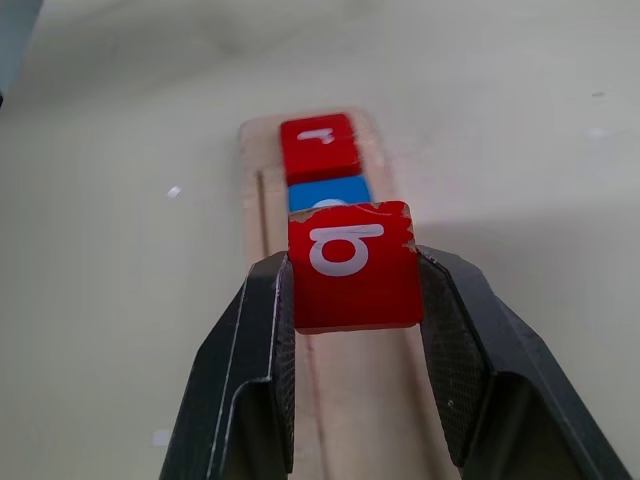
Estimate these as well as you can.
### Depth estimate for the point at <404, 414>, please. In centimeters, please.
11.6 cm

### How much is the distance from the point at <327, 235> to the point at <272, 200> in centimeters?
6.6 cm

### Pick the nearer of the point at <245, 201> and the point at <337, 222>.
the point at <337, 222>

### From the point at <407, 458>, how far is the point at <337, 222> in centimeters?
7.0 cm

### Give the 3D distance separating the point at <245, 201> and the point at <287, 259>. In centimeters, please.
7.1 cm

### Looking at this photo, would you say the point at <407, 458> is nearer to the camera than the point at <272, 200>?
yes

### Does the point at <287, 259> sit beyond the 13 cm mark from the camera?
no

